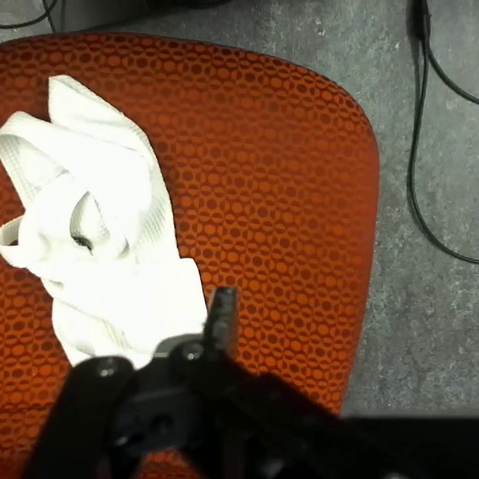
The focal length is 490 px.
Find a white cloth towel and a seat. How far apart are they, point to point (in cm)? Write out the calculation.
White cloth towel: at (92, 237), depth ≈ 48.7 cm
Seat: at (260, 134), depth ≈ 55.1 cm
Offset across the image ≈ 20.3 cm
Depth offset = 55.1 - 48.7 = 6.4 cm
Distance = sqrt(offset across the image^2 + depth offset^2) = sqrt(20.3^2 + 6.4^2) = 21.3 cm
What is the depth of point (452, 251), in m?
1.097
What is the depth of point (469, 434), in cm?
9.1
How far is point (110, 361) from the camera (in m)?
0.109
